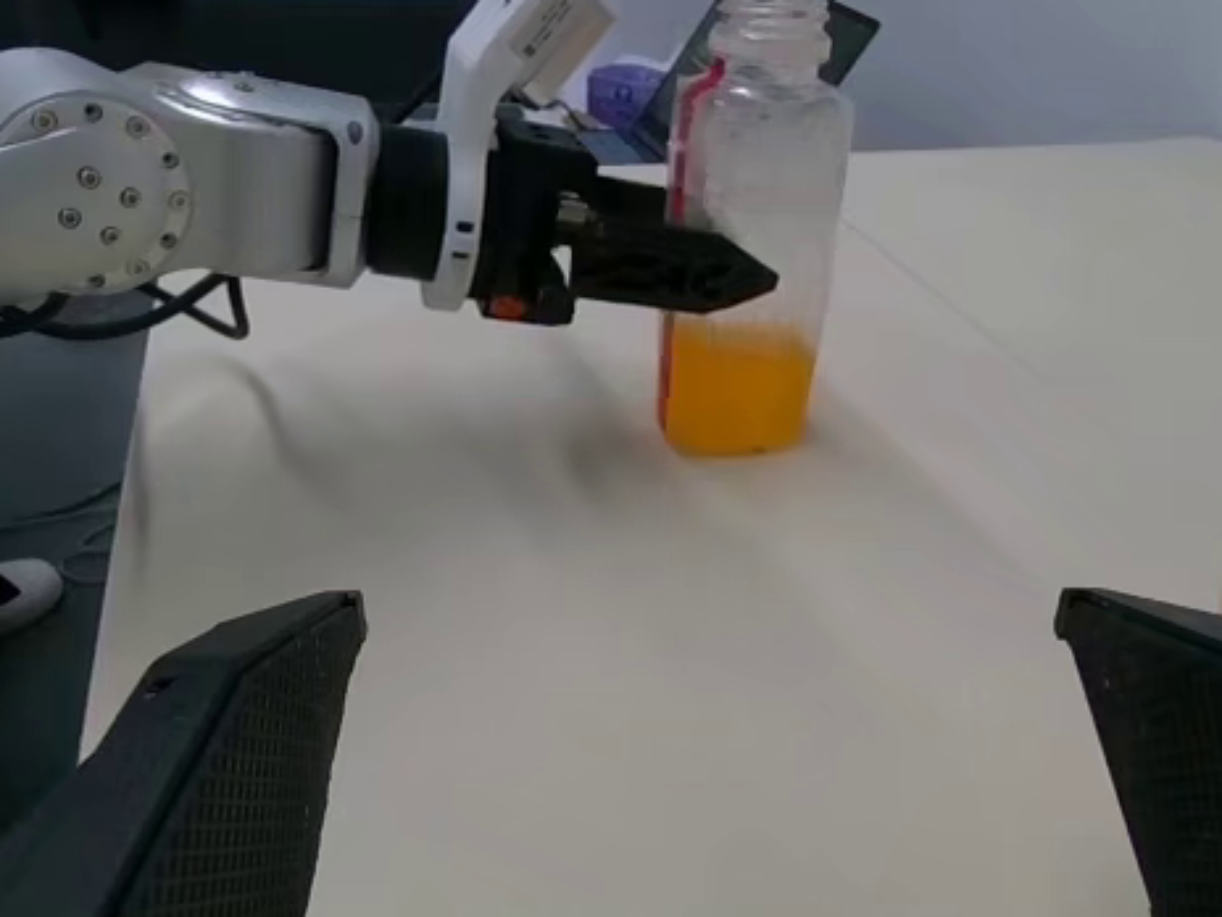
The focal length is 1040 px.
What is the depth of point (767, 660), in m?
0.316
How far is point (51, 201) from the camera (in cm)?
28.6
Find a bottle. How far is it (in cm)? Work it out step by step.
Location: (759, 154)
Edges: (670, 214), (832, 234)
Span in the image = √((832 - 670)² + (234 - 214)²) = 163 px
Real span ≈ 5.6 cm
Distance = focal length · real span / span in the image = 1040 · 5.6 / 163 = 35.7 cm
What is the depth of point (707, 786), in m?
0.276
